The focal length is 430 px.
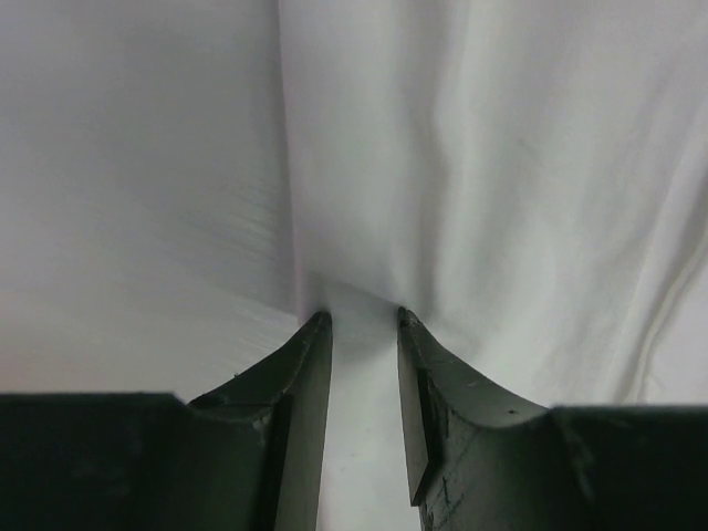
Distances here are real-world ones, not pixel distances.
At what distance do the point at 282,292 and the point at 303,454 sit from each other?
0.069 m

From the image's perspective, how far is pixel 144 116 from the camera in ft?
0.372

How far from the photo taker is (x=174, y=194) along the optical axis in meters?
0.125

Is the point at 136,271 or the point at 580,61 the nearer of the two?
the point at 580,61

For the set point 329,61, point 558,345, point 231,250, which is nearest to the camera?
point 329,61

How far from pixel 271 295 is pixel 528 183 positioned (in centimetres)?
8.8

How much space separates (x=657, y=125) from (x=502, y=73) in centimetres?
4.7

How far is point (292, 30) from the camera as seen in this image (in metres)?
0.104

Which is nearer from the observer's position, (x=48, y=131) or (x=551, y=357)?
(x=48, y=131)

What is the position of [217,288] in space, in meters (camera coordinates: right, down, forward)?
(-0.047, 0.007, 0.142)

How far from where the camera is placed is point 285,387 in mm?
82

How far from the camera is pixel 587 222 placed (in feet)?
0.436

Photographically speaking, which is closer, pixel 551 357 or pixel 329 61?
pixel 329 61

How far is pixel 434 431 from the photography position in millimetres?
63

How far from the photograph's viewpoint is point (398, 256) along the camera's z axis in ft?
0.451

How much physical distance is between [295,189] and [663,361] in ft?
0.503

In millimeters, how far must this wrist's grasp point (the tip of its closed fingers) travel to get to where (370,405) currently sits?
44

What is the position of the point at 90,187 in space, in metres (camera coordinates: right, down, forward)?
(-0.078, -0.023, 0.123)

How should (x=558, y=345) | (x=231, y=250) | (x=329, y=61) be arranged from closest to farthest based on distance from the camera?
(x=329, y=61) < (x=231, y=250) < (x=558, y=345)

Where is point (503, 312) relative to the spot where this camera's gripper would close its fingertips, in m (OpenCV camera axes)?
(0.049, -0.003, 0.001)

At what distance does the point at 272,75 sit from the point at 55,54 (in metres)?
0.053

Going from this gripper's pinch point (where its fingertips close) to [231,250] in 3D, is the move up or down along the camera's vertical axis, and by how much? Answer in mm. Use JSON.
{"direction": "up", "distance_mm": 24}

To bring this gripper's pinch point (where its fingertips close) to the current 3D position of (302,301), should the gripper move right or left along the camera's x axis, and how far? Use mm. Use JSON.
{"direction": "left", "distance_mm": 20}

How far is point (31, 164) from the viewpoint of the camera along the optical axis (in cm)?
11.9

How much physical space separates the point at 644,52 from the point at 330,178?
87mm

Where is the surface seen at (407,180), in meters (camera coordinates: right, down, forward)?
(0.014, -0.025, 0.125)

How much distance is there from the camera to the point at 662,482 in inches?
1.18
